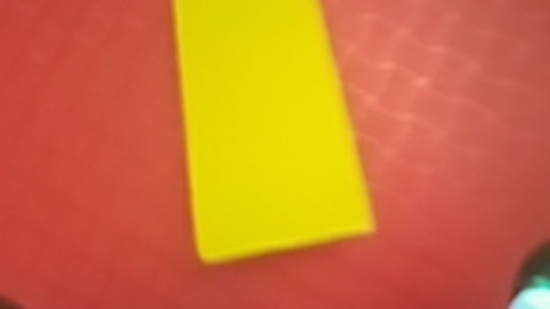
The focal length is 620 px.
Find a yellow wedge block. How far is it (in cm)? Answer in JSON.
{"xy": [264, 106], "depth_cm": 11.5}
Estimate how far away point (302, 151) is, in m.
0.110
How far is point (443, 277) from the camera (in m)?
0.126
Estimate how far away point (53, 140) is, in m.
0.132
